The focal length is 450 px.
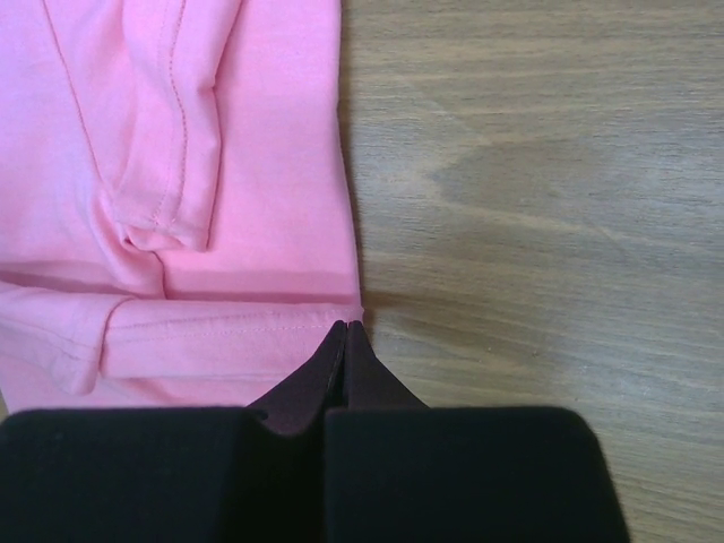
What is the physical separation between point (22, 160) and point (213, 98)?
10.7 centimetres

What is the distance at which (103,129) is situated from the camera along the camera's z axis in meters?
0.190

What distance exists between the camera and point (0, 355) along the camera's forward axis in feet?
0.766

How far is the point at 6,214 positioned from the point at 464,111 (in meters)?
0.220

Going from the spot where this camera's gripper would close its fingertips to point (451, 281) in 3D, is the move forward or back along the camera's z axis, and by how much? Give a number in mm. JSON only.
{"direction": "forward", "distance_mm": 28}

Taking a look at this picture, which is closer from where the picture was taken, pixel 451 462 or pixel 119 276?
pixel 451 462

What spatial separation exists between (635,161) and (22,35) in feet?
0.837

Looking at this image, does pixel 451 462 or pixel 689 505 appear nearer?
pixel 451 462

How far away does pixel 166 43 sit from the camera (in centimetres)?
16.7

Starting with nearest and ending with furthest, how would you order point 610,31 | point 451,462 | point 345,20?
point 451,462 → point 610,31 → point 345,20

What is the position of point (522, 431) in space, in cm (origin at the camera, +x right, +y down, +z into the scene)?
(1.2, 1.2, 3.3)

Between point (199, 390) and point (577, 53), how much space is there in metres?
0.202

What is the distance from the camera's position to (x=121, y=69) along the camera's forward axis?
0.612 feet

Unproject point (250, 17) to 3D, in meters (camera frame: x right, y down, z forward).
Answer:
(-0.043, -0.097, 0.167)

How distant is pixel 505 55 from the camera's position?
156 millimetres

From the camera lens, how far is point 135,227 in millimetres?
189

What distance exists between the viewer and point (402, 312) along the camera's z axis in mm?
186

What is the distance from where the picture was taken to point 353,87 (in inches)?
6.79

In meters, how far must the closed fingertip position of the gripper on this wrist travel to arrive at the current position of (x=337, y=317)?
0.025

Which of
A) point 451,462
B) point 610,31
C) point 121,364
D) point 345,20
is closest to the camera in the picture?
point 451,462

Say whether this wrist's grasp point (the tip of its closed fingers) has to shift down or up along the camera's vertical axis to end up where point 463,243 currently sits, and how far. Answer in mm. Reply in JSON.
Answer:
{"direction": "up", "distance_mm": 31}

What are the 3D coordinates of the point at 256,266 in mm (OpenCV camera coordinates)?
(-47, -4, 193)

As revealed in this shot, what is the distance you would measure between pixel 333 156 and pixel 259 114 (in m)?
0.035

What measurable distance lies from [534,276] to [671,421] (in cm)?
7.4

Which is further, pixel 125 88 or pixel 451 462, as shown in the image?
pixel 125 88

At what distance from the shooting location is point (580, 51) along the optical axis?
0.490ft

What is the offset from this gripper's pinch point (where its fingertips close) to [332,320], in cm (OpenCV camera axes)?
(-0.7, -0.1, 2.4)
